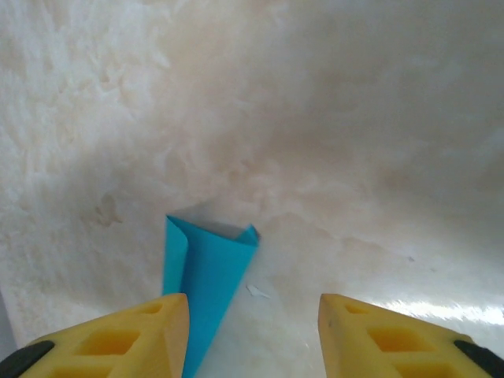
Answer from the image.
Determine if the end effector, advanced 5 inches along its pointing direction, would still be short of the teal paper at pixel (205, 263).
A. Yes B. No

B

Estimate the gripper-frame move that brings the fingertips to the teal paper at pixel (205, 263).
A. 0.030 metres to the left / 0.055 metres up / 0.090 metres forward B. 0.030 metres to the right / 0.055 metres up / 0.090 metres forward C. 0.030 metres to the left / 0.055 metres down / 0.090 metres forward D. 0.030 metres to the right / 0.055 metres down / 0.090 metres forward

C

